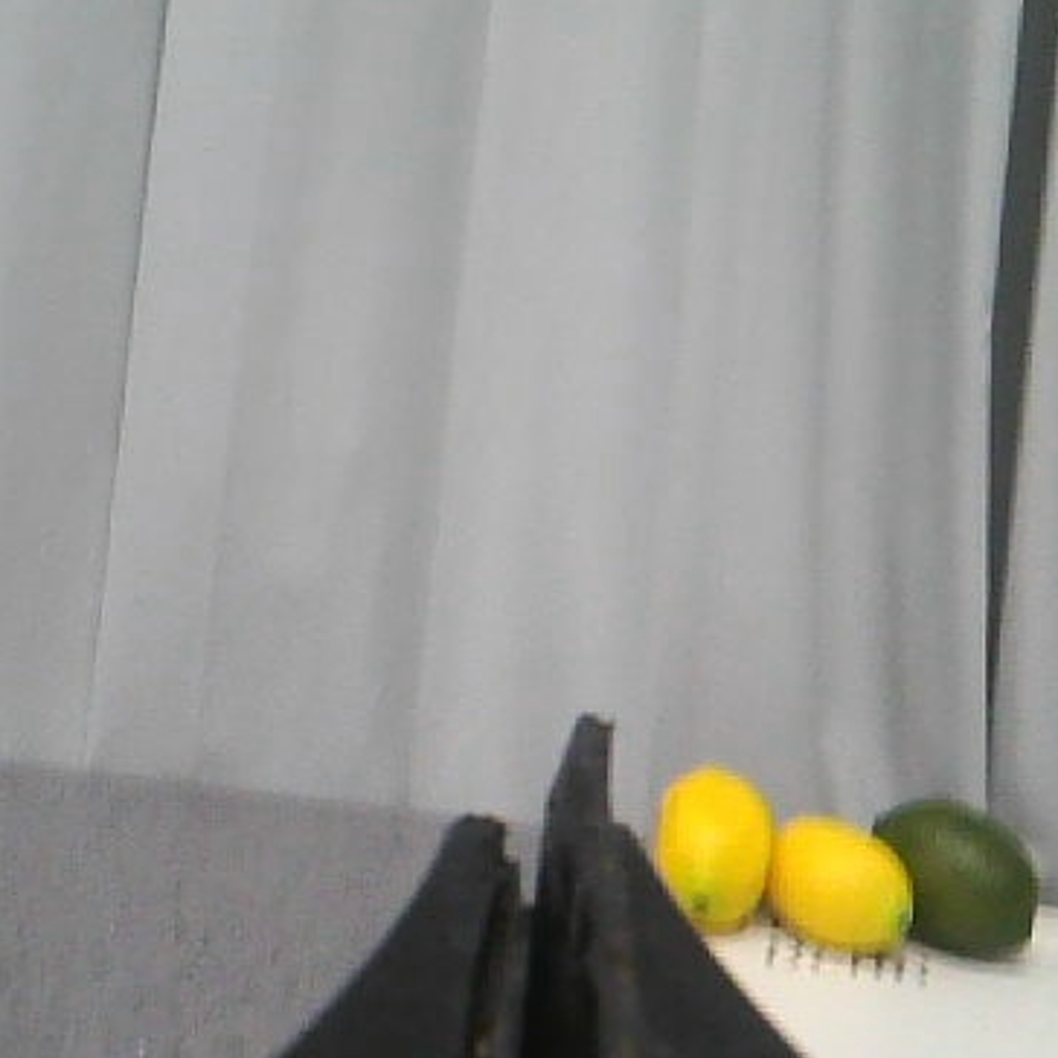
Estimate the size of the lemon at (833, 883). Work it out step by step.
Real size ≈ 6.6 cm
Opposite edges: (770, 874), (911, 894)
Size in the image = √((911 − 770)² + (894 − 874)²) = 142 px
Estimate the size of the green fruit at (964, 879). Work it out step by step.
Real size ≈ 7.7 cm
Opposite edges: (937, 800), (991, 953)
Size in the image = √((991 − 937)² + (953 − 800)²) = 162 px
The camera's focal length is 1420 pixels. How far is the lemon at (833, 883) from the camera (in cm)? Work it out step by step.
Distance from the camera = focal length × real size ÷ size in the image = 1420 × 6.6 ÷ 142 = 66.0 cm
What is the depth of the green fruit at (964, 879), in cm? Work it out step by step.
Distance from the camera = focal length × real size ÷ size in the image = 1420 × 7.7 ÷ 162 = 67.5 cm
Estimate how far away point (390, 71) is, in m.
0.77
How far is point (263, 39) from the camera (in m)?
0.76
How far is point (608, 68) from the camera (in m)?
0.78
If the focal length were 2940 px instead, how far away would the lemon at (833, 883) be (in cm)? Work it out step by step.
Distance from the camera = focal length × real size ÷ size in the image = 2940 × 6.6 ÷ 142 = 136.6 cm
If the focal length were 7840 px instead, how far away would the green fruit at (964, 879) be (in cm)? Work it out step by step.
Distance from the camera = focal length × real size ÷ size in the image = 7840 × 7.7 ÷ 162 = 372.6 cm
